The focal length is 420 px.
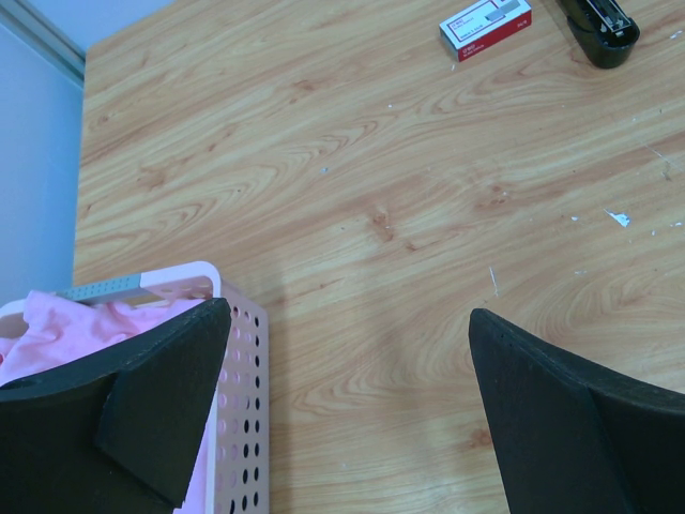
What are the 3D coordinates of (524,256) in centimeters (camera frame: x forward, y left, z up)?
(29.4, -12.4, 0.3)

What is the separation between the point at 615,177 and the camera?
0.292 meters

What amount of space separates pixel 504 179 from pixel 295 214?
174 millimetres

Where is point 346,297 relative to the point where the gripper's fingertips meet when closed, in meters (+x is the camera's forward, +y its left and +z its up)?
(0.177, 0.001, -0.010)

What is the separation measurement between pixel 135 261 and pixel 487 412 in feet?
1.254

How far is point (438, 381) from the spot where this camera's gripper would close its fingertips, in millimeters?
161

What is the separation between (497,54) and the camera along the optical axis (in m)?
0.360

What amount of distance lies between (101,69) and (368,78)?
38.8 cm

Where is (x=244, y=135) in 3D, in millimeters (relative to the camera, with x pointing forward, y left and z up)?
(422, 106, 127)

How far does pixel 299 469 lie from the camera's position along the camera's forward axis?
293mm

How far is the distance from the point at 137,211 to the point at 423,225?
0.299 metres

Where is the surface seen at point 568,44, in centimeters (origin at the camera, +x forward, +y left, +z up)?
(34.0, -18.1, 17.8)

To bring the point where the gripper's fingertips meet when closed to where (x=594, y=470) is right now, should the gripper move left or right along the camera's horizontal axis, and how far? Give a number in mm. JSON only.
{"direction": "right", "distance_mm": 43}

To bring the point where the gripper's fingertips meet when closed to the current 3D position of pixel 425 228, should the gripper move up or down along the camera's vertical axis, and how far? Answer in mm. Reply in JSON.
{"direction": "up", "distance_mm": 43}

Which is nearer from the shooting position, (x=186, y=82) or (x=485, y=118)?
(x=485, y=118)

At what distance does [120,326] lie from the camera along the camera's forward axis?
0.318 m

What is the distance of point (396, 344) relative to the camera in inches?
11.87

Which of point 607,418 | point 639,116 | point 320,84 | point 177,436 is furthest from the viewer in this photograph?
point 320,84

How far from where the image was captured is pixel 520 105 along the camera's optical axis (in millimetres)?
336

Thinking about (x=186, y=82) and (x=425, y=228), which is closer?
(x=425, y=228)

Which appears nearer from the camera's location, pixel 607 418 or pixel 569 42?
pixel 607 418

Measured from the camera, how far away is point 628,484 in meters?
0.064

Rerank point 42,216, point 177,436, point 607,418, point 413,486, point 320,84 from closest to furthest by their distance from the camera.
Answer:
point 607,418 → point 177,436 → point 413,486 → point 320,84 → point 42,216

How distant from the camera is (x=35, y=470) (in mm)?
62

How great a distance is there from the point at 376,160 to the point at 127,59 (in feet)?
1.298

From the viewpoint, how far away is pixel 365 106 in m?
0.385

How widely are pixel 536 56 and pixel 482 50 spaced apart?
0.046 m
